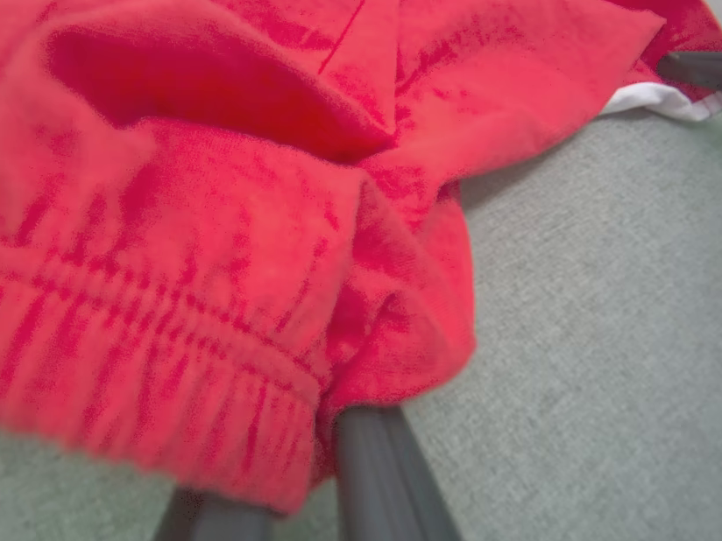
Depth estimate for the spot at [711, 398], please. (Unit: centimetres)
13.4

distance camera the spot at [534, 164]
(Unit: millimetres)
172

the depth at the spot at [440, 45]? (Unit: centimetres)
15.3

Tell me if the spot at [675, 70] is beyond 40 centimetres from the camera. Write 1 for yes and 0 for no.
0

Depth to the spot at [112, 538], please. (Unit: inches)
3.4

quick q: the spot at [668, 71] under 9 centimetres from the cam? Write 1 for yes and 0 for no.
0

